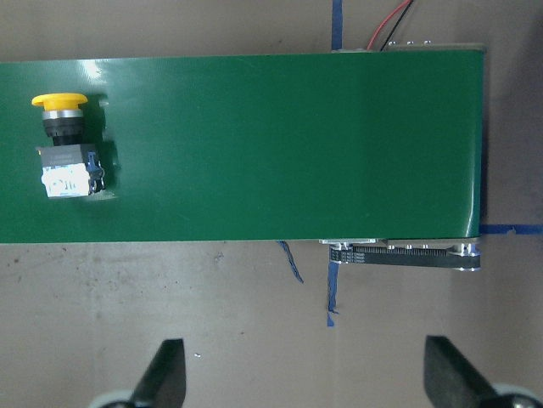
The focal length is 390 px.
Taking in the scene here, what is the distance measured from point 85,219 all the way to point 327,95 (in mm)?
228

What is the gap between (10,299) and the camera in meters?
0.416

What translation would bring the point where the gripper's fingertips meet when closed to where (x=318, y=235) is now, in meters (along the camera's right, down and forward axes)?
(0.026, -0.031, 0.170)

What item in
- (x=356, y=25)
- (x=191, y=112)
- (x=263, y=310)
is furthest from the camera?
(x=263, y=310)

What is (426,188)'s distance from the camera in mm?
327

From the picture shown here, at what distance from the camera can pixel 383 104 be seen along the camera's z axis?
322mm

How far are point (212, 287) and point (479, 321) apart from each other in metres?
0.279

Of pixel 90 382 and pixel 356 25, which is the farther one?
pixel 90 382

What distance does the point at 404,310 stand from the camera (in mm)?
408

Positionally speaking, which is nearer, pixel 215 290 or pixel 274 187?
pixel 274 187

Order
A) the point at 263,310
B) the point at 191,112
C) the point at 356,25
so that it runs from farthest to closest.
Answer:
1. the point at 263,310
2. the point at 356,25
3. the point at 191,112

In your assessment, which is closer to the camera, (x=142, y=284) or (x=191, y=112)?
(x=191, y=112)

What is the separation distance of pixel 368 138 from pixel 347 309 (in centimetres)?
18.4

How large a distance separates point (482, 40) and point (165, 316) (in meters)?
0.420

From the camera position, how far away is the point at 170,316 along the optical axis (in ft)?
1.359

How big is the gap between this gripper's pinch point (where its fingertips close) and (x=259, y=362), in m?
0.280

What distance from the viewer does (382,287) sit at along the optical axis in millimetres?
407

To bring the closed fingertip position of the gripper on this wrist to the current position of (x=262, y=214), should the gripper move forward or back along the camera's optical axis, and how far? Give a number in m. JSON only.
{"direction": "forward", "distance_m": 0.170}

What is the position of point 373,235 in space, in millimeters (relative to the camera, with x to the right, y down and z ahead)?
(84, 26, 329)

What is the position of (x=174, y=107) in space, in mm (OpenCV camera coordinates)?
(-82, -80, 326)

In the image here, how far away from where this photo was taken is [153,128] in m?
0.328

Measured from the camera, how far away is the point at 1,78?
0.328 metres

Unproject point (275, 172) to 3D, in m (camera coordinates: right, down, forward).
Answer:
(0.002, -0.026, 0.328)

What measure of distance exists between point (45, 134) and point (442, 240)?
0.344 m

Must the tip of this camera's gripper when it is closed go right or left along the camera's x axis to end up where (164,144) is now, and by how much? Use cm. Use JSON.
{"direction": "left", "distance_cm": 10.3}

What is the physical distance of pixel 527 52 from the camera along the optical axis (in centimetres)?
38.0

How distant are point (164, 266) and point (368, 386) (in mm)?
249
